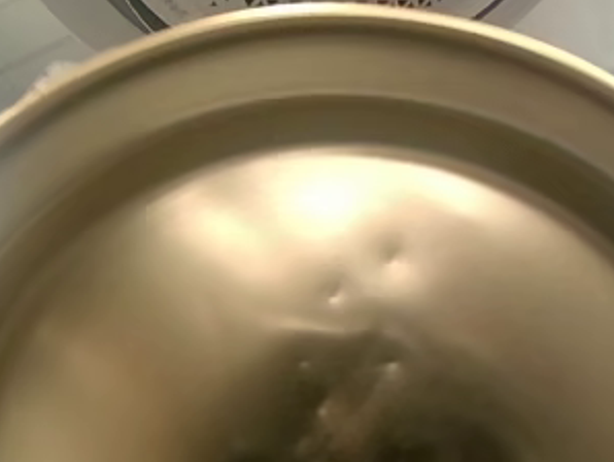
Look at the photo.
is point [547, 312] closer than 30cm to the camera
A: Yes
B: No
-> A: Yes
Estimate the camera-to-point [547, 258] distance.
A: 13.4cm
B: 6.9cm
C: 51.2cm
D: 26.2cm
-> A: 13.4cm
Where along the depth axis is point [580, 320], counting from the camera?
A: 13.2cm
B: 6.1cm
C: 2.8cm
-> A: 13.2cm
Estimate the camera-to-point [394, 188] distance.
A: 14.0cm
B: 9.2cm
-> A: 14.0cm
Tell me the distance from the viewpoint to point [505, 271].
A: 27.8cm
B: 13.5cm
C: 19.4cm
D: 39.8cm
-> B: 13.5cm
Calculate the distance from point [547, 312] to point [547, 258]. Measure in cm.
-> 0.9cm
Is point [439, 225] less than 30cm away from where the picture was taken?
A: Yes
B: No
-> A: Yes
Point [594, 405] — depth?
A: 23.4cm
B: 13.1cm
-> B: 13.1cm
